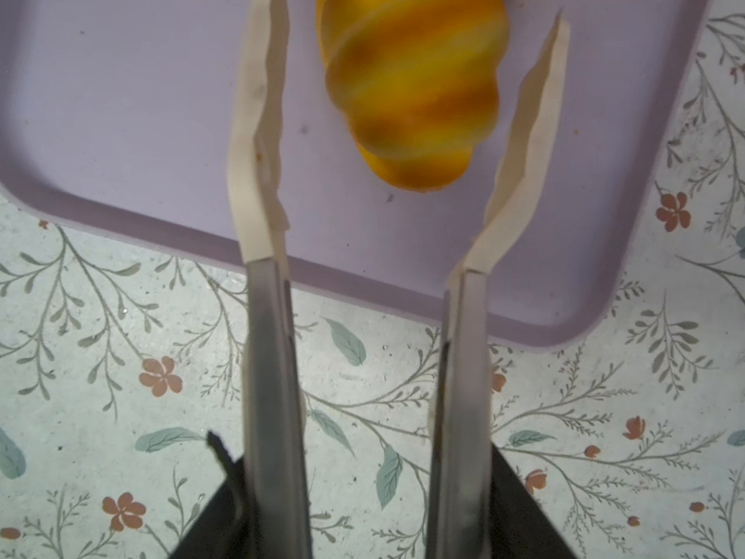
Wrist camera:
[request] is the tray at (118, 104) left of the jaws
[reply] Yes.
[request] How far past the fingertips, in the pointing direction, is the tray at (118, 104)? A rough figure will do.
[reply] 4 inches.
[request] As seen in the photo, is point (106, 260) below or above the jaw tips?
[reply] Above.
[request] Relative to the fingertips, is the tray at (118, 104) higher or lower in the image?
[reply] Higher.
